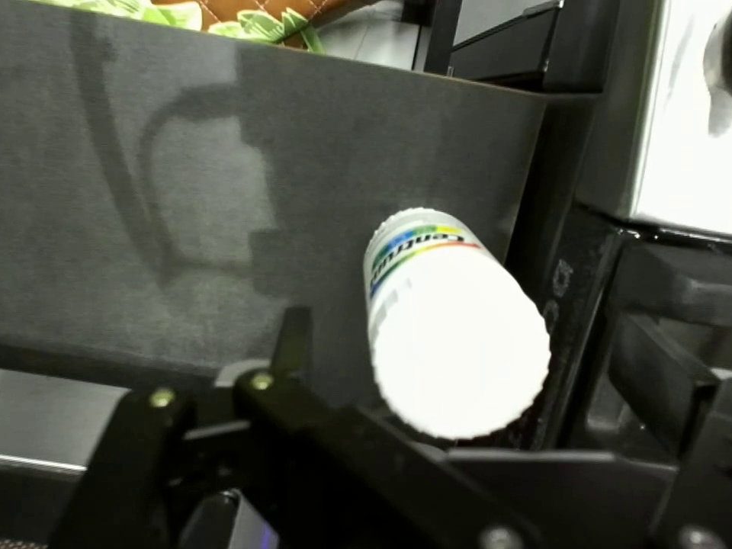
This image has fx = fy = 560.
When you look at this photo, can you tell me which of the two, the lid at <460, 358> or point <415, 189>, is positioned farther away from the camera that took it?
point <415, 189>

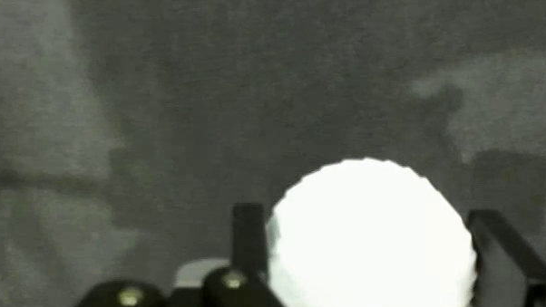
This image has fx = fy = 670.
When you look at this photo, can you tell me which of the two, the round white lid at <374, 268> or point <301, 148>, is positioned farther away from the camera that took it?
point <301, 148>

